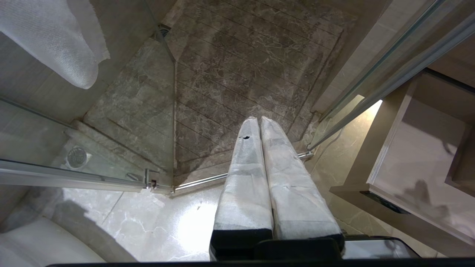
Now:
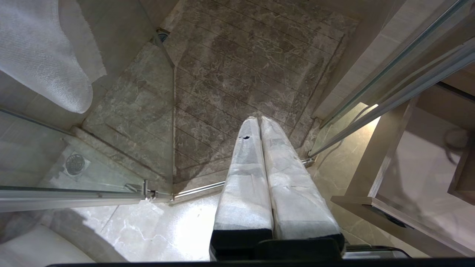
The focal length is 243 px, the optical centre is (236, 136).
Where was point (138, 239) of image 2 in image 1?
[139, 231]
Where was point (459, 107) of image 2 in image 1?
[456, 98]
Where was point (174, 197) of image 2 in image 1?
[175, 189]
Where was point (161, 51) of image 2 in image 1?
[162, 46]
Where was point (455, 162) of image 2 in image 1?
[452, 153]
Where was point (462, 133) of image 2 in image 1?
[460, 124]
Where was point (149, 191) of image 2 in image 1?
[150, 181]
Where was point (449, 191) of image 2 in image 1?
[446, 181]
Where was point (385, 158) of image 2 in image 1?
[383, 147]
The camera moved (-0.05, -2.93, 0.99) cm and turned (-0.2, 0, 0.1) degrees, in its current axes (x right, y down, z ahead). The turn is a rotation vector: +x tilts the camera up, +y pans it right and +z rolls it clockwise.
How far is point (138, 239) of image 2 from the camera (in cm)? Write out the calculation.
Match in image 1: (139, 231)
Lens distortion: small
With the camera's turn undone = (139, 231) rotated by (0.2, 0, -0.1) degrees = (139, 230)
Disparity in y = 230 - 239 = -9 px, too small to triangulate
Depth by eye ≈ 91.0 cm
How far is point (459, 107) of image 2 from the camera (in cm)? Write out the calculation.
Match in image 1: (456, 98)
Lens distortion: small
With the camera's turn undone = (456, 98) rotated by (0.2, 0, -0.1) degrees = (456, 97)
Disparity in y = 97 - 107 = -10 px
Pixels from centre = 97 - 136 = -39 px
Depth = (focal length × move down - pixels from centre × move ahead) / disparity = (243 × (-2.93) - (-39) × 0.99) / (-10) = (-711.99 - (-38.61)) / (-10) = -673.38 / (-10) = 67.3 cm
